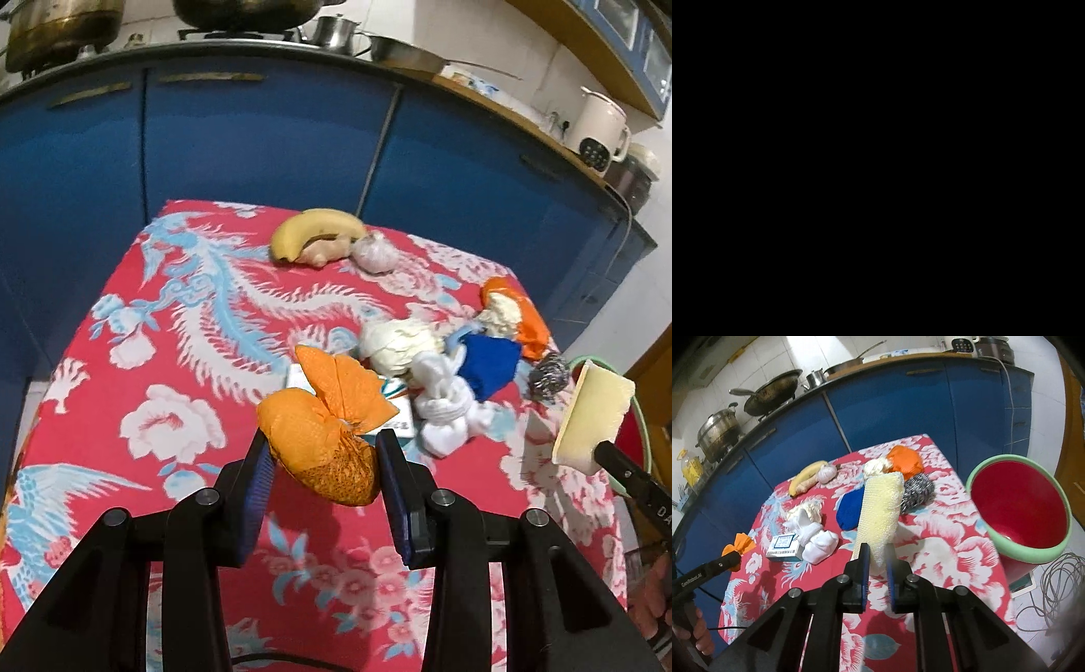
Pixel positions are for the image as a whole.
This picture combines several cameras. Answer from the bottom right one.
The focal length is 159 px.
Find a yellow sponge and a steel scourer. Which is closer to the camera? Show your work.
Yellow sponge: pixel (881, 514), depth ≈ 12.1 cm
Steel scourer: pixel (917, 492), depth ≈ 21.0 cm
Depths: 12.1 < 21.0
Closer: yellow sponge
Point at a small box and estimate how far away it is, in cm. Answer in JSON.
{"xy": [783, 546], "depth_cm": 23.5}
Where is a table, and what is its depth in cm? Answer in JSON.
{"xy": [943, 547], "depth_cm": 17.5}
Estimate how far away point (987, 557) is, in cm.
14.3
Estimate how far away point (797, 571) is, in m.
0.215
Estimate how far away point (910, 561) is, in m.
0.178
